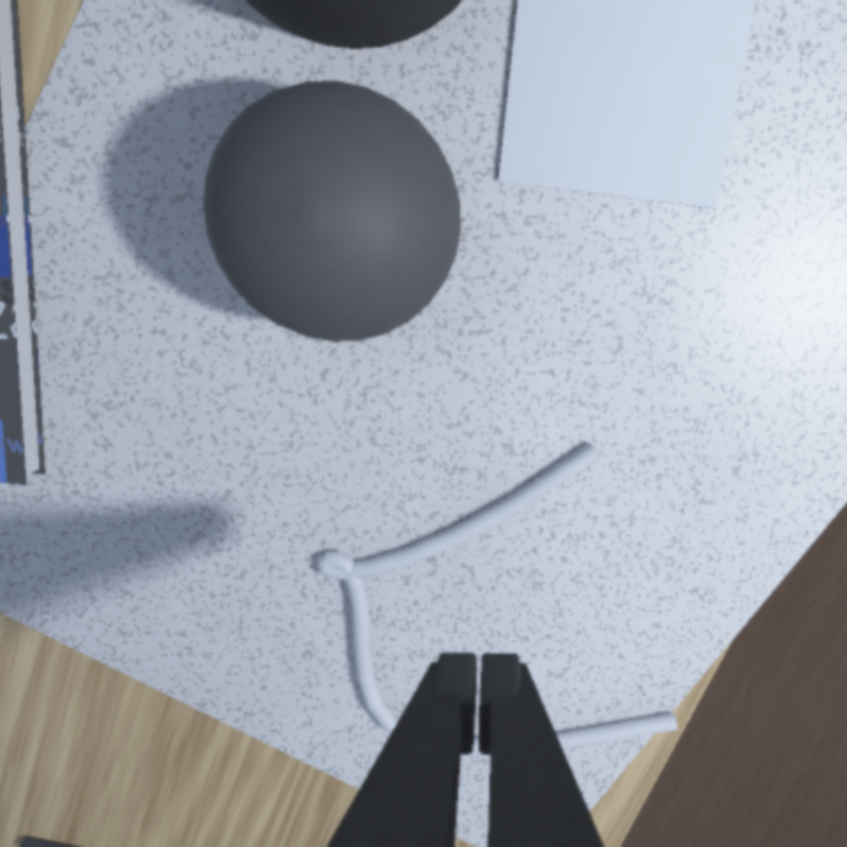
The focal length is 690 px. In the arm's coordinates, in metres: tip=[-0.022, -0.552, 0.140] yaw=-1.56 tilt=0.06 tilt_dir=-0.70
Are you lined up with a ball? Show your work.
Ball: at (332, 210)
Going straight down, the gripper lands at: (478, 490)
Error right in the picture ≈ -0.033 m
Error up in the picture ≈ 0.092 m
Picture right, in the arm's axes = (cos(yaw), sin(yaw)) = (cos(-1.56), sin(-1.56)) = (0.011, -1.000)
Picture up, in the arm's axes = (-sin(yaw), cos(yaw)) = (1.000, 0.011)
Move = error right · picture right + error up · picture up = -0.033 · (0.011, -1.000) + 0.092 · (1.000, 0.011) = (0.092, 0.034) m
Target = tip + move = (-0.022, -0.552) + (0.092, 0.034) = (0.070, -0.518) m
Length of the move = √(0.092² + 0.034²) = 0.098 m
Lined up (within 0.02 m)? 0.098 ≥ 0.02, so no
